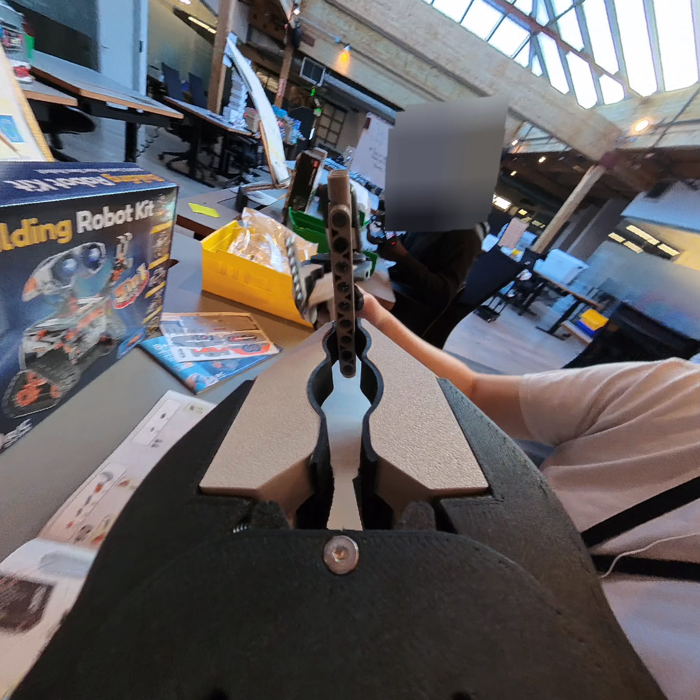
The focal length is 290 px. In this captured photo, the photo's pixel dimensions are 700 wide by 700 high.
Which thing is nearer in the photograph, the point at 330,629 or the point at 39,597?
the point at 330,629

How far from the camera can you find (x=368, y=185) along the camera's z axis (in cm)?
353.2

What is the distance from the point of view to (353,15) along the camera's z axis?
4.732 m

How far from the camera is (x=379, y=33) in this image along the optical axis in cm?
480.4

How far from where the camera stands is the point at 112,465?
0.293 metres

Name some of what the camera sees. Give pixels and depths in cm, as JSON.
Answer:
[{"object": "booklet", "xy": [212, 341], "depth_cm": 49.6}, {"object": "blue robot kit box", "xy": [83, 265], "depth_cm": 26.6}, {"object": "open instruction manual", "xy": [113, 473], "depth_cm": 28.7}, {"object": "grey table", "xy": [76, 428], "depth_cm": 31.0}, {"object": "dark grey holed beam", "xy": [342, 265], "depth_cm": 10.7}, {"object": "yellow bin", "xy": [246, 280], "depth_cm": 59.7}]

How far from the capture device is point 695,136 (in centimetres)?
399.5

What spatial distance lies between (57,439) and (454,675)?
403 millimetres

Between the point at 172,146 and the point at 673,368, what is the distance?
20.527 feet

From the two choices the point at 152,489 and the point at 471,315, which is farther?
the point at 471,315

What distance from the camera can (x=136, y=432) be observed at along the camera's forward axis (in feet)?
1.079

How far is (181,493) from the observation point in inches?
2.50

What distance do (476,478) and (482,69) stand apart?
6.844 meters

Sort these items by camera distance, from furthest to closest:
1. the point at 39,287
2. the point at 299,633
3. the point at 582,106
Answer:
the point at 582,106 → the point at 39,287 → the point at 299,633

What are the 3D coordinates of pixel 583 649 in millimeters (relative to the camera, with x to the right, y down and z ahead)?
(32, 41, 40)

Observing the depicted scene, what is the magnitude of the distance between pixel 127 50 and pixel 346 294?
7.704 meters

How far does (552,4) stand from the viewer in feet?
14.935

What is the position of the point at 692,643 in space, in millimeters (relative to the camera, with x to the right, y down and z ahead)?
(270, 231, 231)
